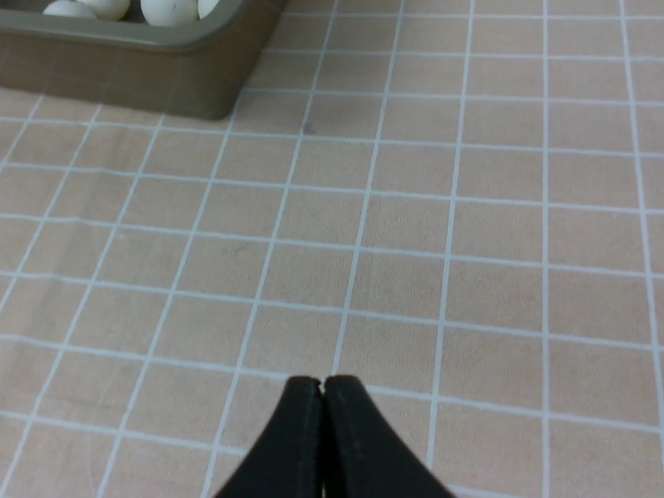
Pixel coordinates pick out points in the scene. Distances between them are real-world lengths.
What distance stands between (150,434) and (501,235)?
8.03 inches

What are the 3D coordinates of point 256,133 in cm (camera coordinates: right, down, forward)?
(-4.7, -7.3, 39.4)

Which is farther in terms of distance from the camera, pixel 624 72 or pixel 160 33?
pixel 624 72

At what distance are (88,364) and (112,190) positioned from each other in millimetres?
114

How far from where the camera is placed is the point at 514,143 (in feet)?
1.212

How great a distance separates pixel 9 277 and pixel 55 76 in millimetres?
134

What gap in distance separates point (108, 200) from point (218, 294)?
101 millimetres

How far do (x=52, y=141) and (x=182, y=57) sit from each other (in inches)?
5.22

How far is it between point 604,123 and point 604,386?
0.530 ft

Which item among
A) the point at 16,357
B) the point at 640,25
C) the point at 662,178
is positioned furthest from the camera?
the point at 640,25

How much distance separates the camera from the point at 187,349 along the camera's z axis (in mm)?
315

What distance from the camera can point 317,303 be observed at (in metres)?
0.323

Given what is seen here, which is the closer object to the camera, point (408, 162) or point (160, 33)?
point (160, 33)

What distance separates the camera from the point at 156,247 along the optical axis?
352 millimetres

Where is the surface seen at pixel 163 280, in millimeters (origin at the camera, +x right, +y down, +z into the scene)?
(-92, 17, 339)

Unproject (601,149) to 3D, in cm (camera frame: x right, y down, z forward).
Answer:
(15.0, -5.5, 36.1)

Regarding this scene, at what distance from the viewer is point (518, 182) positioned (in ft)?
1.160

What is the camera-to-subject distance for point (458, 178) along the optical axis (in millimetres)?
359

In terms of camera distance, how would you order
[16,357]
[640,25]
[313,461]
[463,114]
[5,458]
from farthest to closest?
1. [640,25]
2. [463,114]
3. [16,357]
4. [5,458]
5. [313,461]

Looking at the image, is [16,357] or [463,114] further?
[463,114]

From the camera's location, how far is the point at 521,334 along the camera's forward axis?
0.998ft

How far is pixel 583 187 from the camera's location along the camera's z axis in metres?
0.348

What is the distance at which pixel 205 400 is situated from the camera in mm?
299
